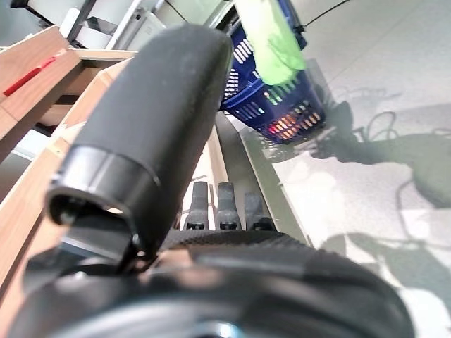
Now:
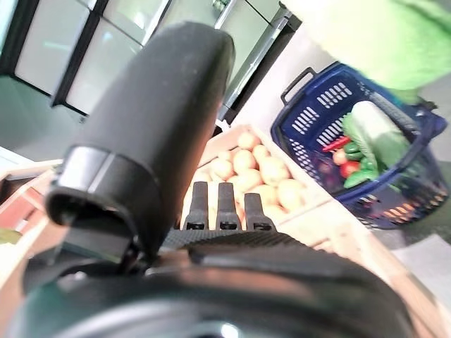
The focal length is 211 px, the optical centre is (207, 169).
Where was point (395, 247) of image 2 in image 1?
[279, 156]
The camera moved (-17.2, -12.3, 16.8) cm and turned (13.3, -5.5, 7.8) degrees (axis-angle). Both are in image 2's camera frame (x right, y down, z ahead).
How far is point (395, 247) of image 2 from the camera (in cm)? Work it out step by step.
Match in image 1: (279, 156)
Lens distortion: small
Corrected for the turn = (279, 156) rotated by (-13.3, 5.5, -7.8) degrees = (304, 194)
Parallax in x = 304 - 395 = -91 px
Pixels from centre = 304 - 207 = 97 px
Depth = (focal length * move right - pixels from centre * move ahead) / parallax = (211 * (-17.2) - 97 * 16.8) / (-91) = (-3629.2 - 1629.6) / (-91) = -5258.8 / (-91) = 57.8 cm
